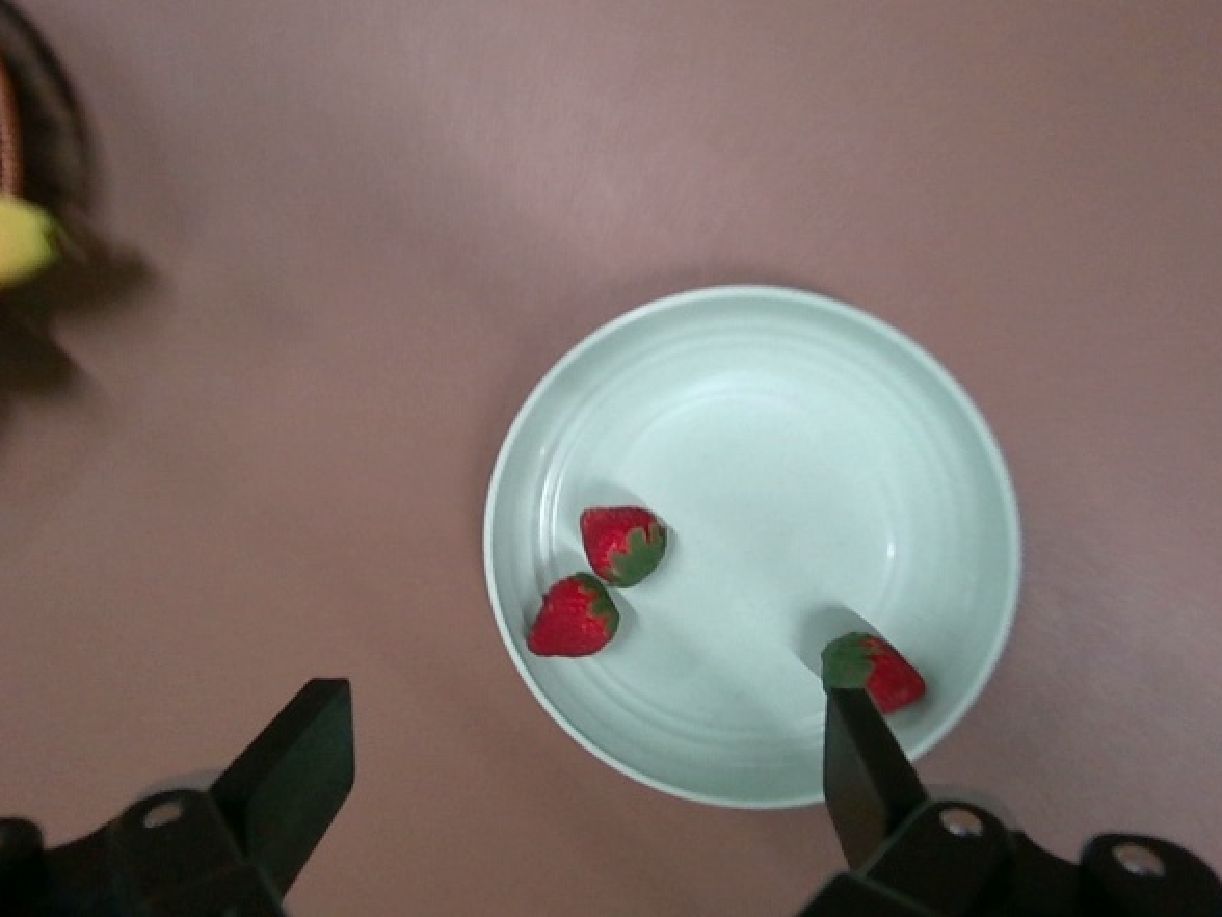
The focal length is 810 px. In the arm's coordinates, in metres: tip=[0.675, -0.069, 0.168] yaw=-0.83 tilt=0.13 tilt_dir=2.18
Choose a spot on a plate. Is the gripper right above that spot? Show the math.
Plate: pixel (801, 439)
Spot straight below the gripper: (663, 559)
Error right in the image ≈ 0.054 m
Error up in the image ≈ 0.046 m
Image right, in the arm's axes = (cos(yaw), sin(yaw)) = (cos(-0.83), sin(-0.83)) = (0.675, -0.738)
Image up, in the arm's axes = (-sin(yaw), cos(yaw)) = (0.738, 0.675)
Move = error right × image right + error up × image up = 0.054 × (0.675, -0.738) + 0.046 × (0.738, 0.675) = (0.070, -0.009) m
Goal = tip + move = (0.675, -0.069) + (0.070, -0.009) = (0.745, -0.078) m
Length of the move = √(0.070² + (-0.009)²) = 0.071 m
Lined up (within 0.02 m)? 0.071 ≥ 0.02, so no
